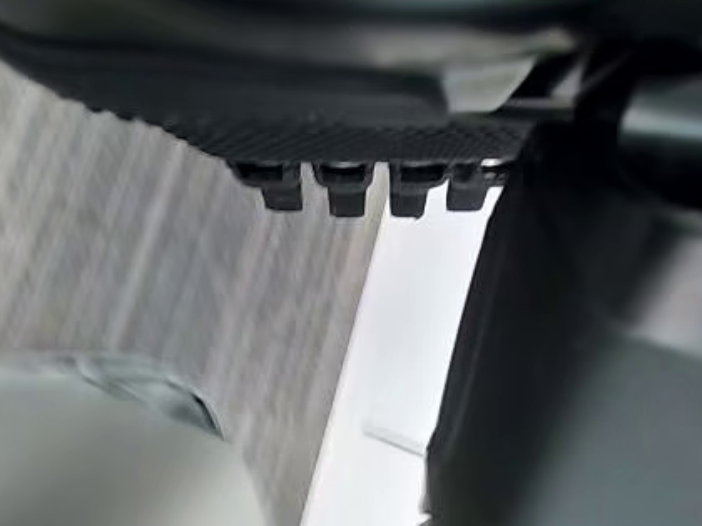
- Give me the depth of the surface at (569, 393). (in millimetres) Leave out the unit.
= 45
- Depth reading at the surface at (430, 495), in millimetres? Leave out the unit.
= 71
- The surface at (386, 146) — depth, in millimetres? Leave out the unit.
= 77
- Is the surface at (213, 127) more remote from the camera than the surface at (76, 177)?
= no
